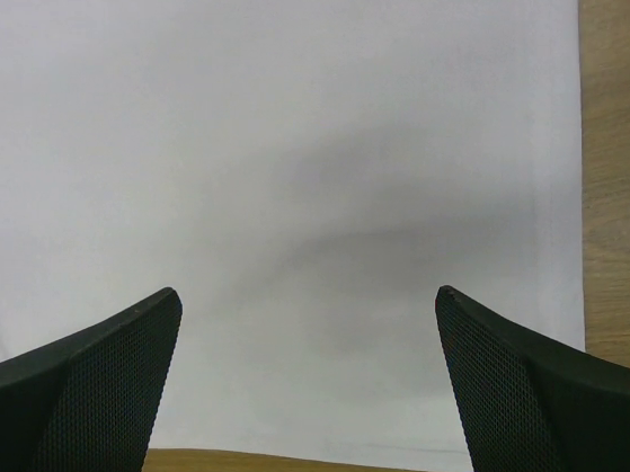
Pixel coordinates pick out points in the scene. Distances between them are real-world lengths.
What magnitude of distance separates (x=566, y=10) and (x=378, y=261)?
12.4 centimetres

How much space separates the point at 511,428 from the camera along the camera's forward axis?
89mm

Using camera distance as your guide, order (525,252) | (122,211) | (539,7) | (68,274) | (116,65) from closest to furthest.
(539,7), (525,252), (116,65), (122,211), (68,274)

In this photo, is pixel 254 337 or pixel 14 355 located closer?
pixel 254 337

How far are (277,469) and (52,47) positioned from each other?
0.847 ft

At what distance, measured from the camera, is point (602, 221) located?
176 millimetres

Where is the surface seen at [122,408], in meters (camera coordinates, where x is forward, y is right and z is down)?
(0.107, -0.047, 0.042)

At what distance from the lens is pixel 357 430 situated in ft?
0.768

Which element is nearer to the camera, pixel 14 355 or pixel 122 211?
pixel 122 211

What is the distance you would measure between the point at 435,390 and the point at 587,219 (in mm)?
105

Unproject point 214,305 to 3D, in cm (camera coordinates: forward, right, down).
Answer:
(23.8, -5.4, 3.7)

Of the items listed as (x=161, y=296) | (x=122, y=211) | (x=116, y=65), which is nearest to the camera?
(x=161, y=296)

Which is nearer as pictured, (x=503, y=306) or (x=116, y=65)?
(x=503, y=306)

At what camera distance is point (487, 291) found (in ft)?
0.643

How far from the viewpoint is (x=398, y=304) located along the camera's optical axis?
0.210 metres

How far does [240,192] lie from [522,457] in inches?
6.54

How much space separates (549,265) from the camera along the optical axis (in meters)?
0.186

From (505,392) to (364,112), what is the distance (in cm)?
13.3

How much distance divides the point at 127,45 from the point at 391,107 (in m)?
0.130

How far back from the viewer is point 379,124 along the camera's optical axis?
0.625ft

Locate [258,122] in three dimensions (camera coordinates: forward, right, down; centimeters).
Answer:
(20.5, -2.6, -5.2)

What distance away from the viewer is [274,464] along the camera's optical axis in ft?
0.839

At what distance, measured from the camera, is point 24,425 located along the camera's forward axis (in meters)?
0.073
